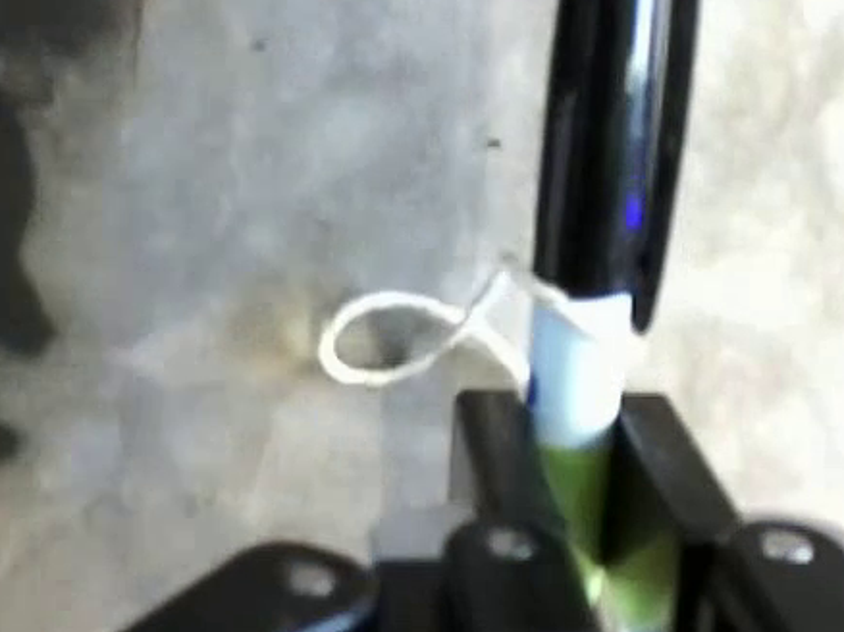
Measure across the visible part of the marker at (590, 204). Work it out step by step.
True size ≈ 1.5 cm
Opposite edges: (538, 202), (671, 209)
Apparent size = √((671 - 538)² + (209 - 202)²) = 133 px
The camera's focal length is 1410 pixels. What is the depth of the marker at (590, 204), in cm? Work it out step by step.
Distance from the camera = focal length × true size / apparent size = 1410 × 1.5 / 133 = 15.9 cm
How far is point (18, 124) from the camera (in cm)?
19.5
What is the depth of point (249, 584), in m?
0.119
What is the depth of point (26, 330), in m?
0.206
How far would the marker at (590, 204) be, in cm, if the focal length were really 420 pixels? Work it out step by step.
Distance from the camera = focal length × true size / apparent size = 420 × 1.5 / 133 = 4.7 cm
